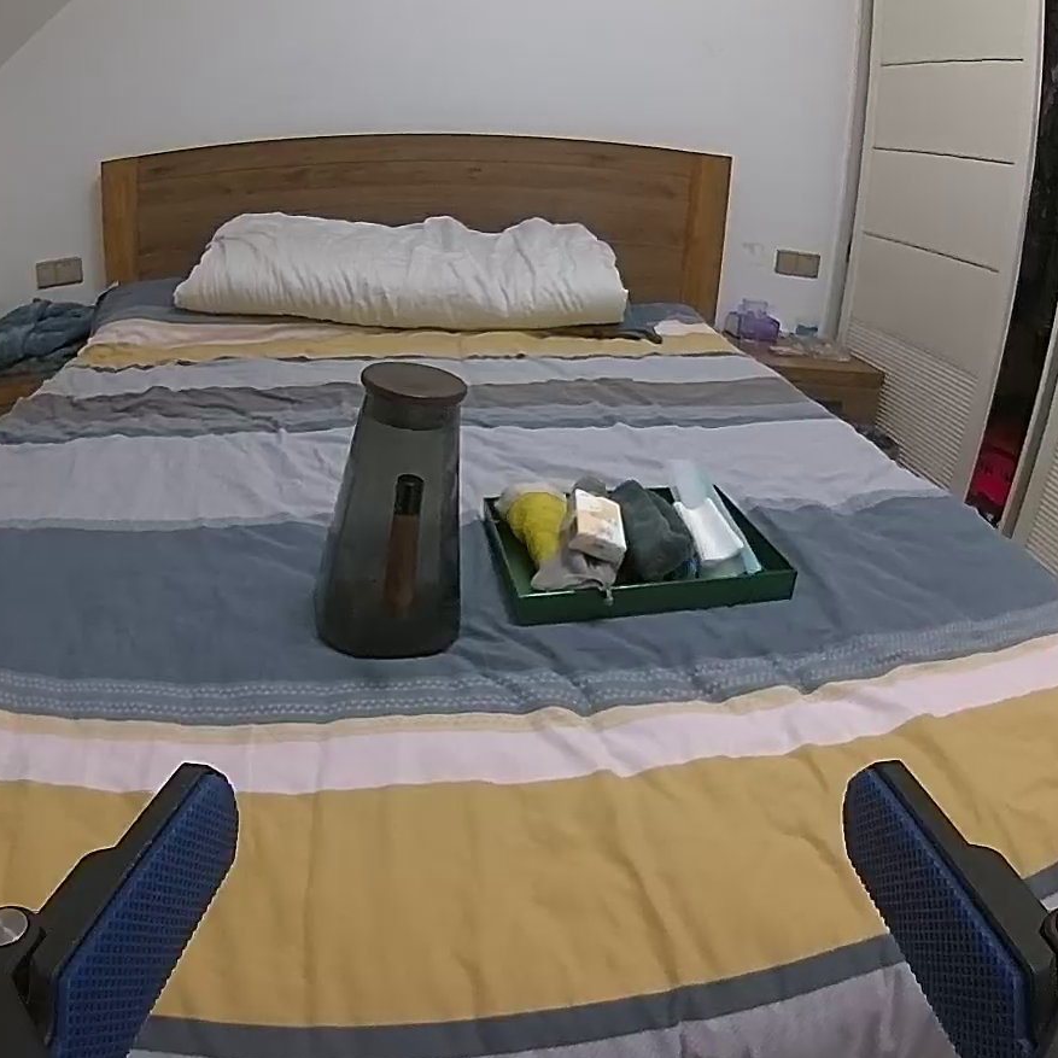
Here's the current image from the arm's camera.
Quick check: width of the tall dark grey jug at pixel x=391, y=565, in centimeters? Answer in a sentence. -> The real width of the tall dark grey jug at pixel x=391, y=565 is roughly 11.4 cm.
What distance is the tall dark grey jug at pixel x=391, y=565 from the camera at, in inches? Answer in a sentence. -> The tall dark grey jug at pixel x=391, y=565 sits 26.6 in from the camera.
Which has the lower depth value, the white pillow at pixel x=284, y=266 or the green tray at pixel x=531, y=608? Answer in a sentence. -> In this photo, of the white pillow at pixel x=284, y=266 and the green tray at pixel x=531, y=608, the one closer to the camera is the green tray.
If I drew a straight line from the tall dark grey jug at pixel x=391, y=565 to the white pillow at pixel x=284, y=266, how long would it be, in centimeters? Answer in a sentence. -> The estimated distance from the white pillow at pixel x=284, y=266 to the tall dark grey jug at pixel x=391, y=565 is 134.2 cm.
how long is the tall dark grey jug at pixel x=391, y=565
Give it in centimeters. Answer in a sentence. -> The true length of the tall dark grey jug at pixel x=391, y=565, not its pixel size, is 27.2 cm.
